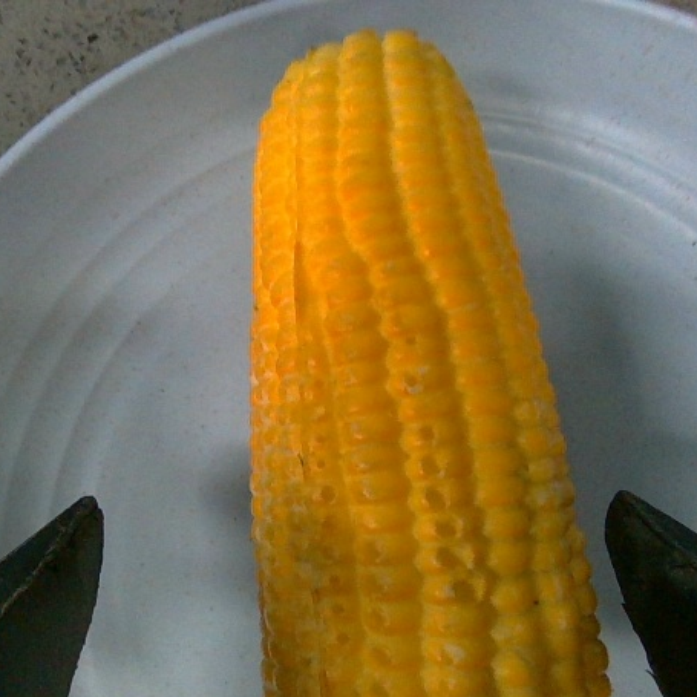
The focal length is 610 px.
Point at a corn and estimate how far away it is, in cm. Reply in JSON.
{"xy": [429, 604], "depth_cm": 7.5}
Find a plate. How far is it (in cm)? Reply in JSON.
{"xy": [54, 356], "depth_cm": 12.0}
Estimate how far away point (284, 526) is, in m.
0.084
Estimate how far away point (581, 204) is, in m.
0.130
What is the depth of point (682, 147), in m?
0.123
